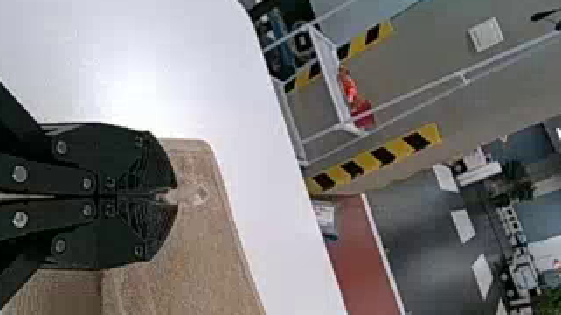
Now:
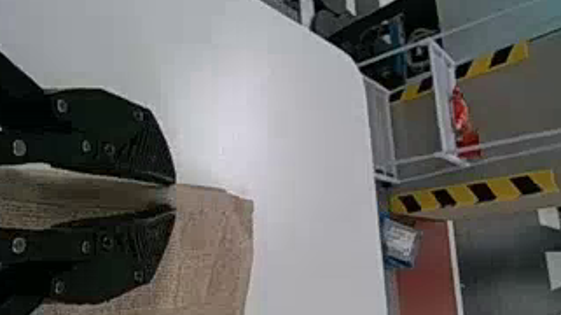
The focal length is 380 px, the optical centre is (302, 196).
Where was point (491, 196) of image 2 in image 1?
[392, 157]
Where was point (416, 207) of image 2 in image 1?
[330, 183]
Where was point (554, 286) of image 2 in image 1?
[464, 240]
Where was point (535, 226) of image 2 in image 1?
[437, 191]
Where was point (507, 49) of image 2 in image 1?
[376, 28]
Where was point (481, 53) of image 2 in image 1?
[353, 35]
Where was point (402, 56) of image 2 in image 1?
[288, 47]
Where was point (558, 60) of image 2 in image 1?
[418, 30]
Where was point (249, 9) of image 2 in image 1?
out of view
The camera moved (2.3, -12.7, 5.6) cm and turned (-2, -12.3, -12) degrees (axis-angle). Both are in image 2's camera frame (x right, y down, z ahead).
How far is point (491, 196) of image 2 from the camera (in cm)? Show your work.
Same point in image 1: (392, 157)
Lens distortion: small
Corrected for the turn = (392, 157) rotated by (2, 12.3, 12) degrees = (493, 170)
Parallax in y = 170 − 196 = -26 px
Pixels from centre = 170 − 196 = -26 px
Depth = (focal length × move down − pixels from centre × move ahead) / parallax = (380 × (-12.7) − (-26) × 5.6) / (-26) = (-4826 − (-145.6)) / (-26) = -4680.4 / (-26) = 180.0 cm
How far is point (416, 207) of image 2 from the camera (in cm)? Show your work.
Same point in image 1: (330, 183)
Lens distortion: small
Corrected for the turn = (330, 183) rotated by (2, 12.3, 12) degrees = (418, 184)
Parallax in y = 184 − 207 = -23 px
Pixels from centre = 184 − 196 = -12 px
Depth = (focal length × move down − pixels from centre × move ahead) / parallax = (380 × (-12.7) − (-12) × 5.6) / (-23) = (-4826 − (-67.2)) / (-23) = -4758.8 / (-23) = 206.9 cm
